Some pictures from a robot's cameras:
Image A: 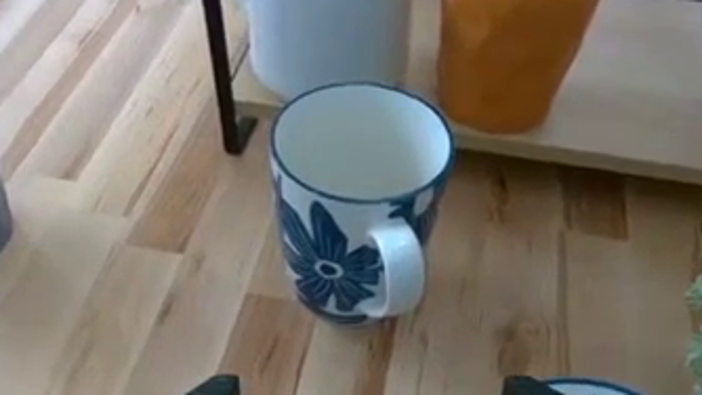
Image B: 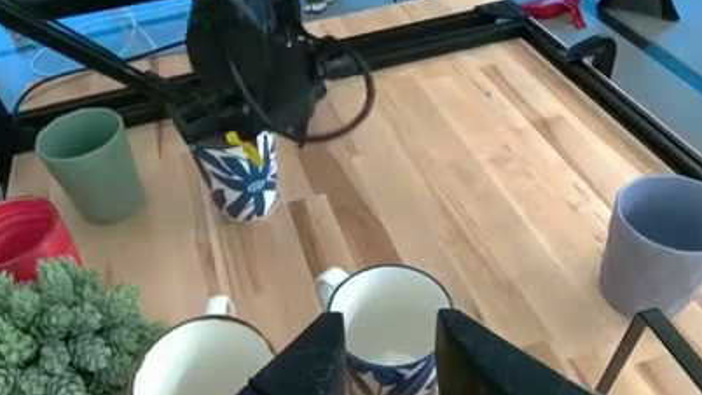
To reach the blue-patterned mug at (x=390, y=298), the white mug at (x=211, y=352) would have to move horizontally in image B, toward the right.
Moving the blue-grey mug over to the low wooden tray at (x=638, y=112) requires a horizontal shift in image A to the right.
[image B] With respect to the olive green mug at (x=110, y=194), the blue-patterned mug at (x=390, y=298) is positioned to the right in the frame.
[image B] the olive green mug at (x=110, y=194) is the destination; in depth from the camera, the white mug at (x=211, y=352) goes farther
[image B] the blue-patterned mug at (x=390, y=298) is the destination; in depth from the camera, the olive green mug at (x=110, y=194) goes closer
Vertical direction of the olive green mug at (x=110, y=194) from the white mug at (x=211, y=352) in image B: up
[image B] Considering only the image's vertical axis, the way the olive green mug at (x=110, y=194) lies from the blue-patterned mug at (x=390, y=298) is up.
